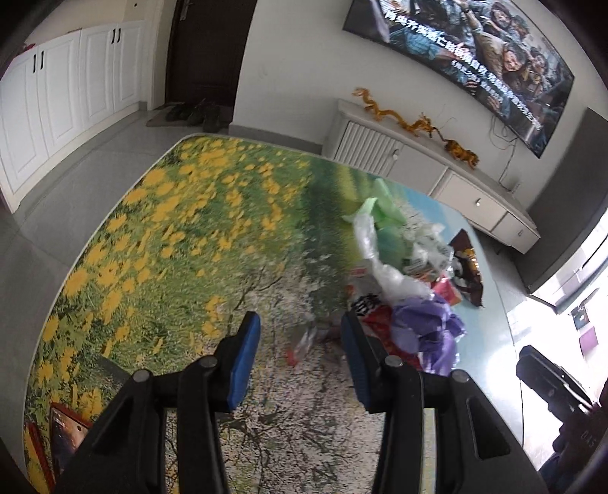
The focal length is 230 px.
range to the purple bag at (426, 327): 15.2cm
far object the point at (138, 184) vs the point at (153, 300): the point at (138, 184)
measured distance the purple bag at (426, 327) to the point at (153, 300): 21.9cm
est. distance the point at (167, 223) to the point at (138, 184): 9.6cm
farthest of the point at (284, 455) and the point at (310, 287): the point at (310, 287)
